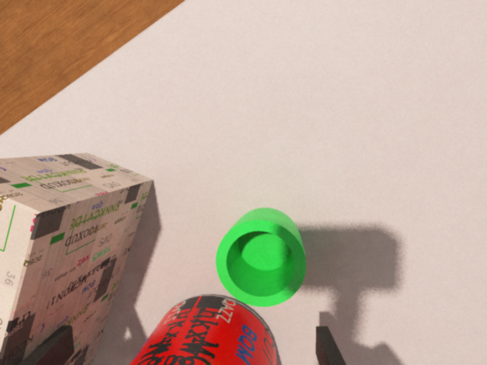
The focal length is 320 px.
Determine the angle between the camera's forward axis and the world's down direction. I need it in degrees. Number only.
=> 11
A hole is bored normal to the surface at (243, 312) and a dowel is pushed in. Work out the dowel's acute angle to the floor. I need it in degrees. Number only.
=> 0
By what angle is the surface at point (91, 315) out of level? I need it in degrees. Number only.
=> 90
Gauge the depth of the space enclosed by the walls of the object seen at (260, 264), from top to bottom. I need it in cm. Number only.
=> 2.8
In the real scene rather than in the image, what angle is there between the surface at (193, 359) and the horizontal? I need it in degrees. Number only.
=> 90
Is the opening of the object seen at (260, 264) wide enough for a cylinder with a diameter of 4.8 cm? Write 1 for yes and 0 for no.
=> 0
